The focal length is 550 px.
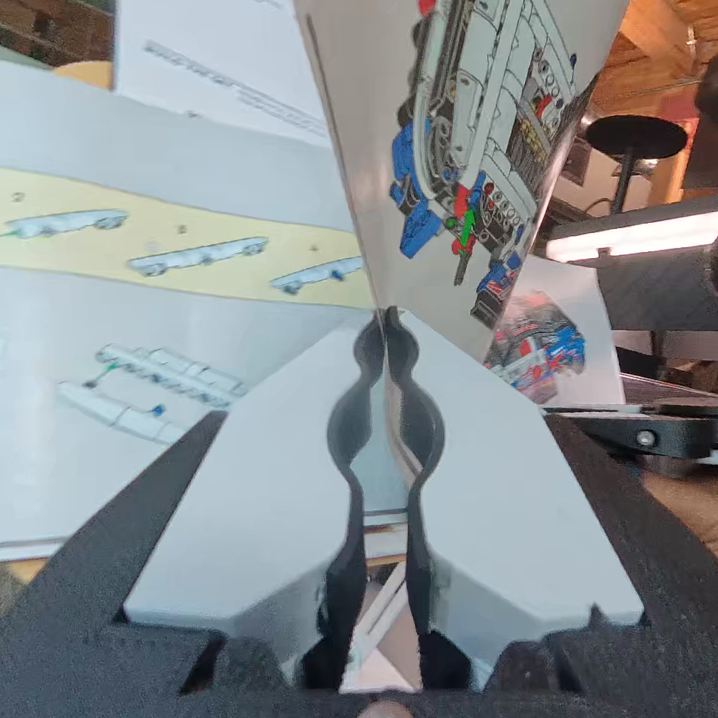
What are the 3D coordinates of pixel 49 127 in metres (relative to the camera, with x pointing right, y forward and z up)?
(-0.124, 0.228, 0.093)

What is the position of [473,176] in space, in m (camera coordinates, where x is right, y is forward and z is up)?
(0.030, 0.141, 0.048)

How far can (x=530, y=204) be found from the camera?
15.9cm

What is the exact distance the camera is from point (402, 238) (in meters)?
0.134

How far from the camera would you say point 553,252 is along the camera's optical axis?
56.5 centimetres

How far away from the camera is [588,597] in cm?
6.5

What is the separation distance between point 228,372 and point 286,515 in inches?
6.44

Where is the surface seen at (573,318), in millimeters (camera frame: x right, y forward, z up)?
(181, 447, 35)

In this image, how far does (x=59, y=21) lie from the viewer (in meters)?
4.008

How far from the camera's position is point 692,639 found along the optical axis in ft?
0.196

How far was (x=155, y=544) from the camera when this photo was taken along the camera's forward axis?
0.242 feet

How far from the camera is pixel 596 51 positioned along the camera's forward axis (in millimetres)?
150

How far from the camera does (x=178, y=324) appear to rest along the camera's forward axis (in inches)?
9.06
